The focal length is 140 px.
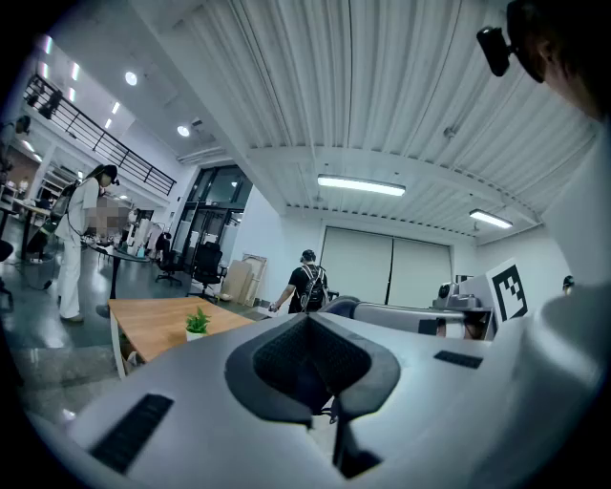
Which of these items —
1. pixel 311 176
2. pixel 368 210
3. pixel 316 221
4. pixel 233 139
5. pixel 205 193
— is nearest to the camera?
pixel 233 139

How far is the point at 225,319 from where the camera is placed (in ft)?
3.805

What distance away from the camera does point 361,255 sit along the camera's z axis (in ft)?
11.590

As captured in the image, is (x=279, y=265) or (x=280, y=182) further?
(x=279, y=265)

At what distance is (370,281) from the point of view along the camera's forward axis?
3366mm

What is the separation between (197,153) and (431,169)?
7642mm

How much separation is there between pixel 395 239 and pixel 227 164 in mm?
6752

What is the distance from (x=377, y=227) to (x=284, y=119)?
3128 millimetres

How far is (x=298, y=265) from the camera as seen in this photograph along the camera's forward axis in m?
3.518

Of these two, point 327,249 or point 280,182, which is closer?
point 280,182

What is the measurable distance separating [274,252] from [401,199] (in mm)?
3122

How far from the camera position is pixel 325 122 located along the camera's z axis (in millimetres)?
1313

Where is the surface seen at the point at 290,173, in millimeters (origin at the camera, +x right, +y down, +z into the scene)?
(-273, -1245, 2384)

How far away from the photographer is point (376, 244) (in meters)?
3.536

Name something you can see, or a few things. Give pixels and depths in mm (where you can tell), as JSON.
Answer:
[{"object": "pot", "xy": [197, 330], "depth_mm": 647}, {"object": "table", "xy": [148, 323]}]

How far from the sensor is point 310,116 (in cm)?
128.4

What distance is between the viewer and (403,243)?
3.427 metres

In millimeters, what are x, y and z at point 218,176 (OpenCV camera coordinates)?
(-3799, -2925, 5332)
